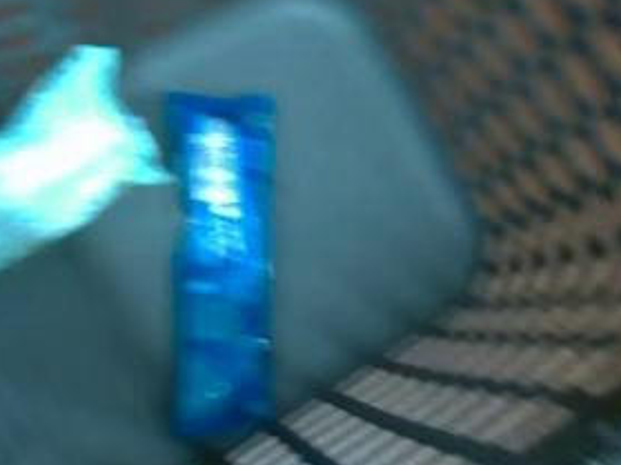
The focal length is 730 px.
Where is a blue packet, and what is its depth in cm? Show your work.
Location: (219, 127)
Edge pixels: (221, 99), (221, 437)
Apparent size = 437 − 99 = 338 px
True size ≈ 19.3 cm
Depth = focal length × true size ÷ apparent size = 730 × 19.3 ÷ 338 = 41.7 cm
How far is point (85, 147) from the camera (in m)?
0.382
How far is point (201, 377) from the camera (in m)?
0.401
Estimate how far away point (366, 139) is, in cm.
45.8
